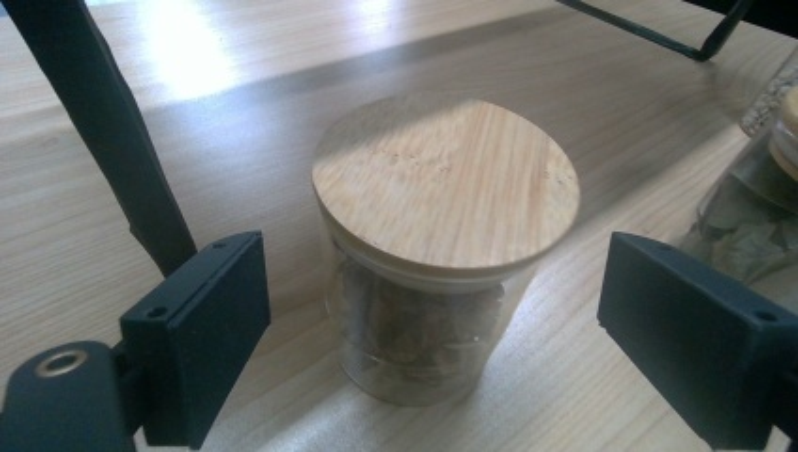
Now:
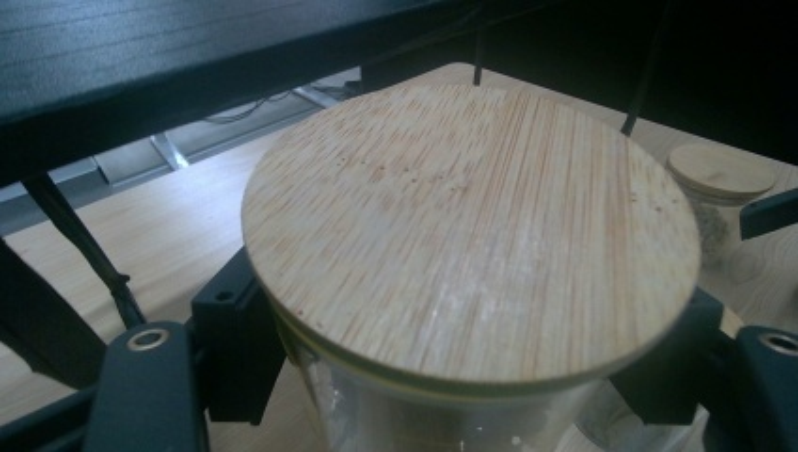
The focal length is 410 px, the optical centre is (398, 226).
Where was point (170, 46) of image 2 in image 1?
out of view
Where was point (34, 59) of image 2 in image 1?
out of view
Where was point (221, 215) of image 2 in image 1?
[234, 38]
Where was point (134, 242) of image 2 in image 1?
[125, 49]
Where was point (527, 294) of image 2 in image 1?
moved
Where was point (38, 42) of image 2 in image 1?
out of view
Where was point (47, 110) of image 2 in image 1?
out of view
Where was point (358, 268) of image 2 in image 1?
moved
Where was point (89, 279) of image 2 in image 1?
hidden
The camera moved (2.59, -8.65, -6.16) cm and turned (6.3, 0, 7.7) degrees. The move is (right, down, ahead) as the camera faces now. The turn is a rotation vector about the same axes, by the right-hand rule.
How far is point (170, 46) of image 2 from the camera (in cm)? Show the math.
In image 1: out of view, so can't triangulate
Depth: about 12.9 cm
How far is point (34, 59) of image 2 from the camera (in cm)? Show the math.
In image 1: out of view, so can't triangulate
Depth: about 12.4 cm
